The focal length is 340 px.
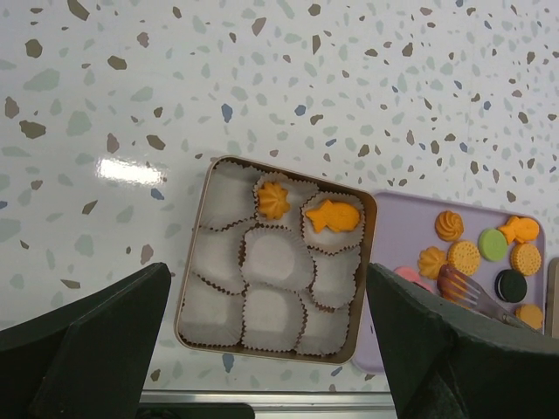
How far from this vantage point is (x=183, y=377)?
35.1 cm

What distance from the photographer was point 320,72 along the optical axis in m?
0.423

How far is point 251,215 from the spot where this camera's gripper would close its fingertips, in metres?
0.228

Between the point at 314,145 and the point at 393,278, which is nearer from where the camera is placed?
the point at 393,278

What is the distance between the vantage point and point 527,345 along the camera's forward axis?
6.3cm

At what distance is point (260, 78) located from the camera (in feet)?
1.313

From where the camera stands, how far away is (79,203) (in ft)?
1.099

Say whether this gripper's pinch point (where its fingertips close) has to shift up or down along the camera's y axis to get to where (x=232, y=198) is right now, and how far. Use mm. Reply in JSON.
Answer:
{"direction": "up", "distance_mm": 39}

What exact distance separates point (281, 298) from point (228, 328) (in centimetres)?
6.4

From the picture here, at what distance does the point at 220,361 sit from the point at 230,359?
1.0 cm

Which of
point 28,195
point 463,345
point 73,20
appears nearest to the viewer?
point 463,345

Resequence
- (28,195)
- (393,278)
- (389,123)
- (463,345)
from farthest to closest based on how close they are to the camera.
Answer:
(389,123)
(28,195)
(393,278)
(463,345)

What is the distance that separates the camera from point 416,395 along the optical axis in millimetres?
97

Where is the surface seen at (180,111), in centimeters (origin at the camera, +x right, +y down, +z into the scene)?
(-11.4, -11.0, 37.0)

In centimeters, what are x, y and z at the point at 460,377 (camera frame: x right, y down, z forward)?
(3.8, 3.6, 7.3)

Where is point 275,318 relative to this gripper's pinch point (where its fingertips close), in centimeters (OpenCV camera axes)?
(-0.2, 9.1, 22.3)

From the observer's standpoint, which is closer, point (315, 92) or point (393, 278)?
point (393, 278)

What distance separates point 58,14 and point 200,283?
310 millimetres

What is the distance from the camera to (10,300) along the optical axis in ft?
1.026

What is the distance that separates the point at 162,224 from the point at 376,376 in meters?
0.309

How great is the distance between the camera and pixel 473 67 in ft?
1.630

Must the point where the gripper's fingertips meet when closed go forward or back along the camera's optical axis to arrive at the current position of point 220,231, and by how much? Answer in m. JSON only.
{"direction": "forward", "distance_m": 0.212}

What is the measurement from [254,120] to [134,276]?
0.991 ft

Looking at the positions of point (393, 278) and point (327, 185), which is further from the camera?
point (327, 185)

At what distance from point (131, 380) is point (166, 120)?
30.9cm

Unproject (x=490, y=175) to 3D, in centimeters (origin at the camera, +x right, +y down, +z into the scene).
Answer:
(29.8, -5.4, 49.0)

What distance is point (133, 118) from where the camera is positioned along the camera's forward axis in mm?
356
